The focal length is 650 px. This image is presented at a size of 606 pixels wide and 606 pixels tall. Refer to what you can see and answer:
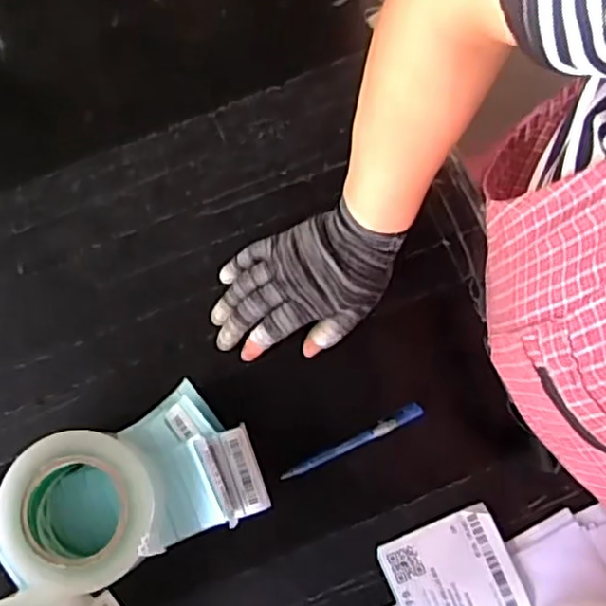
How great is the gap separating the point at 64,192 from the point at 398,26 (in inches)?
14.33

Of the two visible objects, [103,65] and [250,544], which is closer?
[250,544]

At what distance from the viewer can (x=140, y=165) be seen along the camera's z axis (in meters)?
0.612

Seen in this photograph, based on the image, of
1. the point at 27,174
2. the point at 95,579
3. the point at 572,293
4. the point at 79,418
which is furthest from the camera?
the point at 27,174

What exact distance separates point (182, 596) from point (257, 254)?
0.296 meters

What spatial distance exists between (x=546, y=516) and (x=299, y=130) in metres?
0.413

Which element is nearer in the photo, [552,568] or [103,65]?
[552,568]

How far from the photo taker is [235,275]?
0.571 metres

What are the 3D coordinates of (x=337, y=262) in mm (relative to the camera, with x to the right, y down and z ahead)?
(29, -34, 546)

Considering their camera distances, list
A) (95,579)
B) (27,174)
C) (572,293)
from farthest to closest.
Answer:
(27,174) > (95,579) > (572,293)

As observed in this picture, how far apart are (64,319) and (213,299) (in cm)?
13.5

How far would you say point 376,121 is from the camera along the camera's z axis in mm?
445

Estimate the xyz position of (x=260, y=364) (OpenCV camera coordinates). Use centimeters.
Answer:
(-3.8, 5.5, 57.5)

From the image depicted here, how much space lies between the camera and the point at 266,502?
53.0 cm

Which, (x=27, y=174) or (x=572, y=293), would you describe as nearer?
(x=572, y=293)

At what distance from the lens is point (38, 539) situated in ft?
1.648

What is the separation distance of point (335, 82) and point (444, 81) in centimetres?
25.4

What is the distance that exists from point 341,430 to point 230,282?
16.4 cm

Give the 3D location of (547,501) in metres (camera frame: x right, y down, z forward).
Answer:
(0.209, 0.170, 0.548)

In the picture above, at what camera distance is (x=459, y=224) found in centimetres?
59.9

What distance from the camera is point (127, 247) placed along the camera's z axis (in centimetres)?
59.4

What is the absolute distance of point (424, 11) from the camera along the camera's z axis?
0.359m

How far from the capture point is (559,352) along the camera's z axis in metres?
0.305
